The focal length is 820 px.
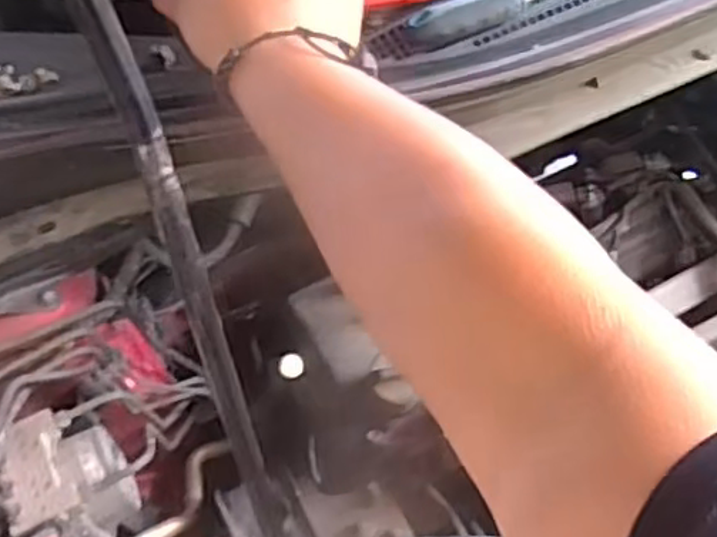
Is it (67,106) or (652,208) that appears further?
(652,208)

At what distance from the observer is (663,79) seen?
0.606m

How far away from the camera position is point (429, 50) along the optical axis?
0.531 m

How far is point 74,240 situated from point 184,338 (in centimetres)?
36.4

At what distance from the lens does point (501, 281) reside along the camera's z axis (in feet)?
0.875

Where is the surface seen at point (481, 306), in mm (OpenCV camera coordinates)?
(41, 13, 270)

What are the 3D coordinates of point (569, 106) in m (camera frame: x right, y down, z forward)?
(0.157, -0.121, 0.600)

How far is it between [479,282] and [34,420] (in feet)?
1.648

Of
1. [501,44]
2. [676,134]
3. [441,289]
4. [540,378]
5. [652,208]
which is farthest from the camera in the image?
[676,134]

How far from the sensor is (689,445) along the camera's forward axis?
212 millimetres

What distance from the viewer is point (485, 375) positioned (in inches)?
10.54

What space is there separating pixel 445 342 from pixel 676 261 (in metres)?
0.558

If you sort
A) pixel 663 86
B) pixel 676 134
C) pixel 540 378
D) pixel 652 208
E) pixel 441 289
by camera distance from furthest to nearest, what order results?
pixel 676 134 > pixel 652 208 > pixel 663 86 > pixel 441 289 > pixel 540 378

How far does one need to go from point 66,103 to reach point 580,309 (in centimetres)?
40.6

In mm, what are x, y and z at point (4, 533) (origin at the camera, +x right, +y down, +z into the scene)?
(-246, 188, 621)

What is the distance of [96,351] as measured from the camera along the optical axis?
0.694 metres

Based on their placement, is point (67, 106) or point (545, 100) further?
point (545, 100)

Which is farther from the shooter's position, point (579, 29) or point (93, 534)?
point (93, 534)

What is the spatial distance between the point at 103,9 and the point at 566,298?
0.153 metres

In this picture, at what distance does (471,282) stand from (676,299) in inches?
21.30

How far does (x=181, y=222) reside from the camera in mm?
222

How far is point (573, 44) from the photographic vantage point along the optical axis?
535 mm

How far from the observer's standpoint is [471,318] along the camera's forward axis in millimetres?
273
